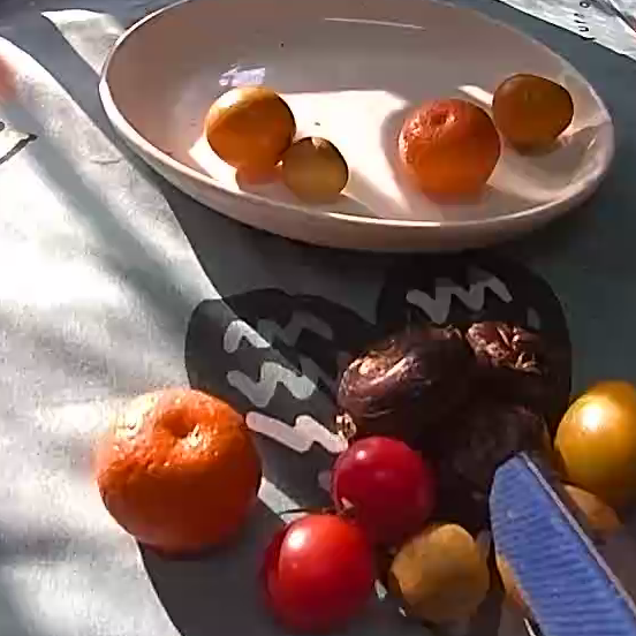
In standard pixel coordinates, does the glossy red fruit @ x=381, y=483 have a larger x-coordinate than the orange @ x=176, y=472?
yes

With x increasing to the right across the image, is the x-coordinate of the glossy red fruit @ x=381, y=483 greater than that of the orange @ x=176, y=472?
yes

